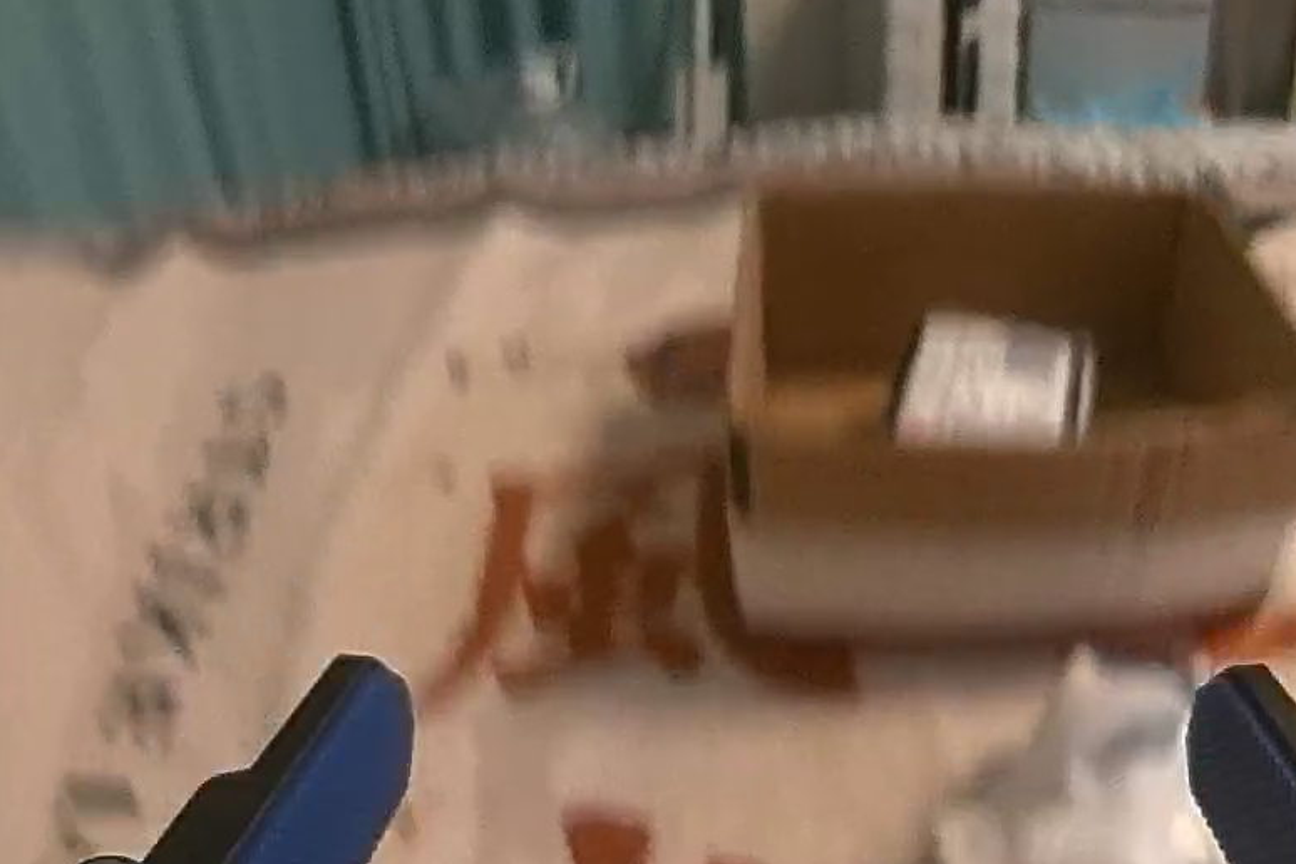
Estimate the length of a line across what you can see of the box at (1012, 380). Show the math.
Physical span ~ 8.3 cm
Edge pixels: (902, 378), (1092, 383)
Span in pixels = sqrt((1092 - 902)**2 + (383 - 378)**2) = 190 px
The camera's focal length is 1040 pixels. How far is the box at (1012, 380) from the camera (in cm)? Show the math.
Depth = focal length * physical span / span in pixels = 1040 * 8.3 / 190 = 45.4 cm
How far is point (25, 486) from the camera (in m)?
0.439
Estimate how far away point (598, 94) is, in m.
2.281
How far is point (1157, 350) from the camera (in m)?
0.514
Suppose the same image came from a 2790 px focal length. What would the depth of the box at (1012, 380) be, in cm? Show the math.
Depth = focal length * physical span / span in pixels = 2790 * 8.3 / 190 = 121.9 cm
